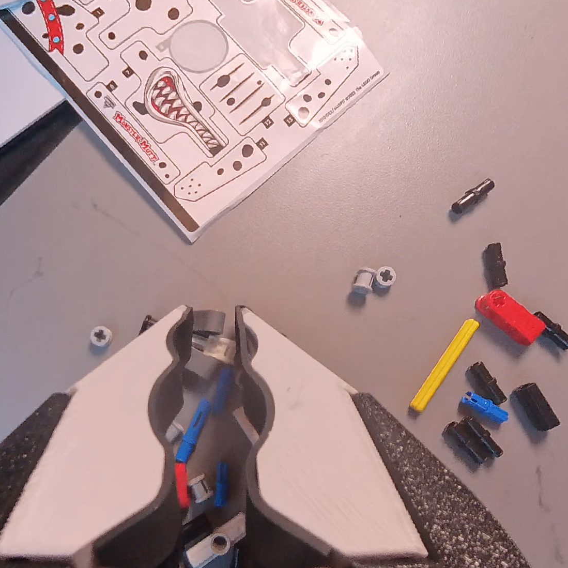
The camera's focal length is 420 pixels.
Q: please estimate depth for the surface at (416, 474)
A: Maybe 7.6 cm.
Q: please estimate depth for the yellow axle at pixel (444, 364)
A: Maybe 15.7 cm.
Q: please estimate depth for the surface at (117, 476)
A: Maybe 6.7 cm.
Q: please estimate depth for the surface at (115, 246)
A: Maybe 16.1 cm.
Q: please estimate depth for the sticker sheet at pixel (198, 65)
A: Maybe 18.3 cm.
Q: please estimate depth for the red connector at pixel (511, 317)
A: Maybe 16.1 cm.
